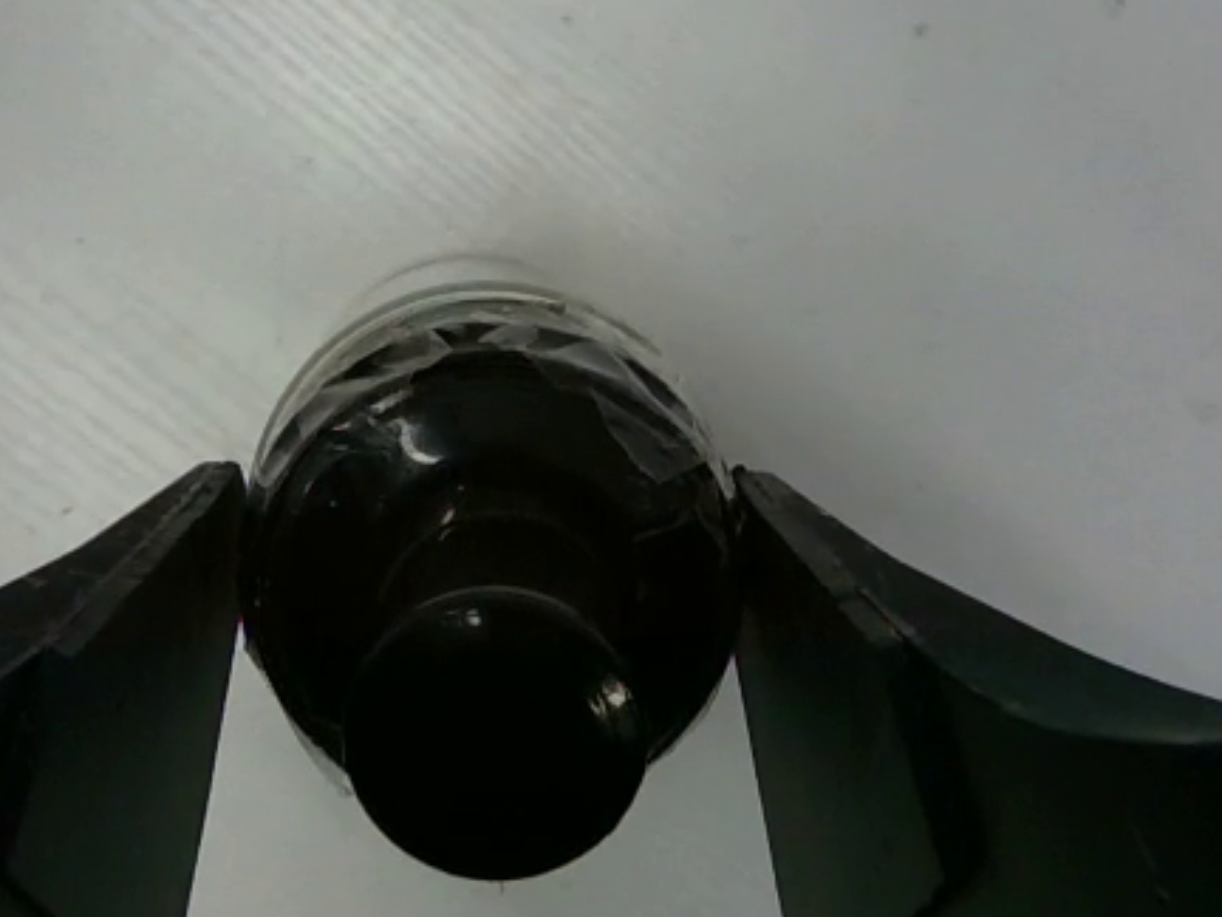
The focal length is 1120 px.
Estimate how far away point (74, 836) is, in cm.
8.6
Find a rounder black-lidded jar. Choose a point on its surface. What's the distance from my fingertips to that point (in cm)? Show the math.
Where the fingertips would meet: pixel (482, 489), depth ≈ 14.9 cm
Rounder black-lidded jar: pixel (487, 590), depth ≈ 9.5 cm
Forward = object depth − fingertip depth = 9.5 − 14.9 = -5.4 cm
Right of the fingertips ≈ 0.0 cm
Down from the fingertips ≈ 0.1 cm
Straight-line distance = √(forward² + right² + down²) = √((-5.4)² + 0.0² + 0.1²) = 5.4 cm
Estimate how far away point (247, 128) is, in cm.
22.3
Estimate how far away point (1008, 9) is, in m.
0.220
